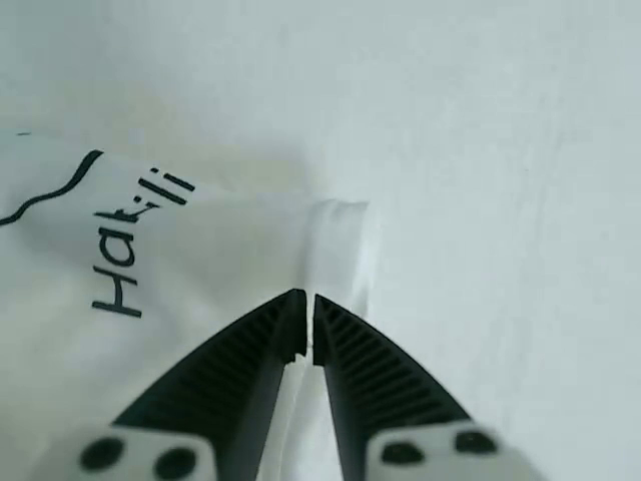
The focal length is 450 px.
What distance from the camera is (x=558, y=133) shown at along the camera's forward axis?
7.24 inches

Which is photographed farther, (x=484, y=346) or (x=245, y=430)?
(x=484, y=346)

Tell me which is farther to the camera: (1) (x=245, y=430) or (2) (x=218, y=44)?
(2) (x=218, y=44)

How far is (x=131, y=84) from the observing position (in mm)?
172

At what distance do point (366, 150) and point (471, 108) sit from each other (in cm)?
4.6

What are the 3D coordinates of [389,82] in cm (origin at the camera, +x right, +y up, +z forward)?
(2.3, 6.3, 17.9)

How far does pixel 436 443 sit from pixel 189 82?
0.156m

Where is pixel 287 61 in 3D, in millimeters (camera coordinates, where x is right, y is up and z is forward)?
(-17, 70, 176)

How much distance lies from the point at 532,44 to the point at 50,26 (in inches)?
7.32

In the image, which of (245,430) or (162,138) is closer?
(245,430)

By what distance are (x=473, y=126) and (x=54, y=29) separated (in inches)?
6.48

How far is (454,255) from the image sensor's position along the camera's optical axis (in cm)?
18.3

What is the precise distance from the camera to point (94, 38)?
17.0 cm

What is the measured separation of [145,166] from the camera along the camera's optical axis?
0.171m

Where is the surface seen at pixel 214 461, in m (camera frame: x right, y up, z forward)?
(-0.017, -0.033, 0.068)

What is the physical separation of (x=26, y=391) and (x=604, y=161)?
23.0 cm

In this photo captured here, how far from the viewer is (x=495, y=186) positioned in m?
0.182

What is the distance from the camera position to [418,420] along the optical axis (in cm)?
7.7

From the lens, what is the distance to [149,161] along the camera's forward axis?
17.3 centimetres

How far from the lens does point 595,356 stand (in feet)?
0.618
